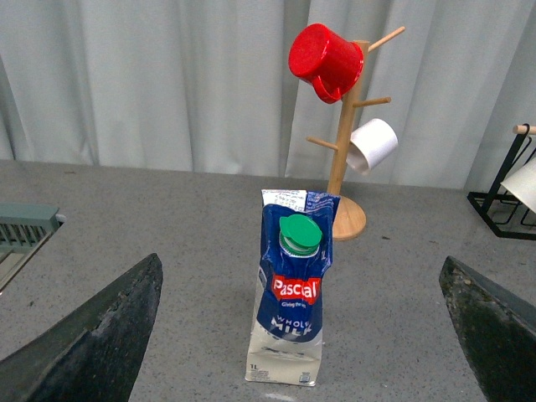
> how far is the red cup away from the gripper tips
34.8 cm
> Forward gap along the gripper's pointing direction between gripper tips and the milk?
10.3 cm
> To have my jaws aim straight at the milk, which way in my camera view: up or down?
down
